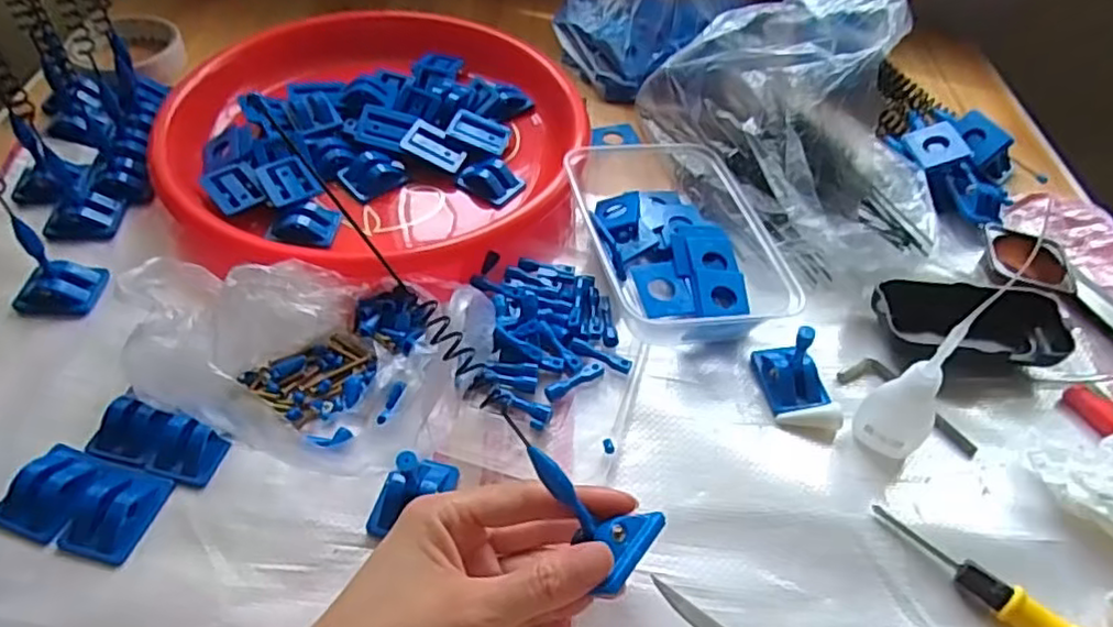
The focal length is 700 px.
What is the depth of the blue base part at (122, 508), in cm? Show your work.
Edge pixels: (140, 471), (84, 558)
True span ≈ 4.9 cm
Span in pixels = √((140 − 84)² + (558 − 471)²) = 103 px
Depth = focal length × true span / span in pixels = 700 × 4.9 / 103 = 33.3 cm
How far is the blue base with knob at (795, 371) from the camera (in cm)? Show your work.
Edge pixels: (800, 326), (818, 407)
True span ≈ 4.6 cm
Span in pixels = √((818 − 800)² + (407 − 326)²) = 83 px
Depth = focal length × true span / span in pixels = 700 × 4.6 / 83 = 38.8 cm
